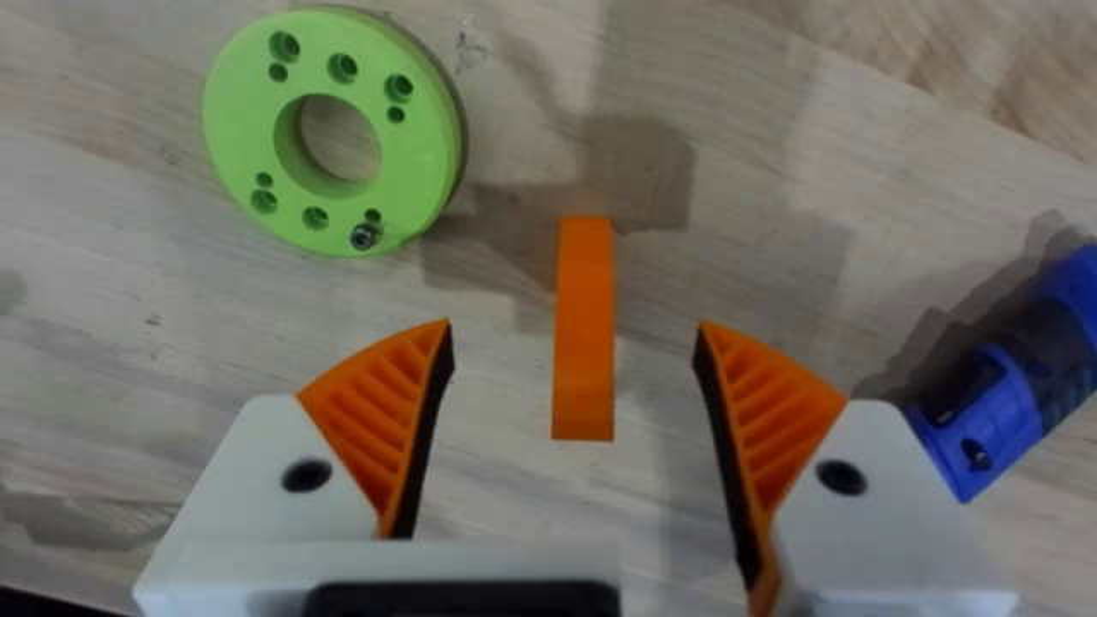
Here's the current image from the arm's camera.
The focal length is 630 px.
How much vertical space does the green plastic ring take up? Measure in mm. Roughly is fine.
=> 23 millimetres.
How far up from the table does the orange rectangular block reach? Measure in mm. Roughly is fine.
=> 88 millimetres.
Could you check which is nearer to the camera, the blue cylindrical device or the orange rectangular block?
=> The orange rectangular block.
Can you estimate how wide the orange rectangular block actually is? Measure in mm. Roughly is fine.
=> 19 millimetres.
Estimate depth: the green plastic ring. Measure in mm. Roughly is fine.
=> 212 millimetres.
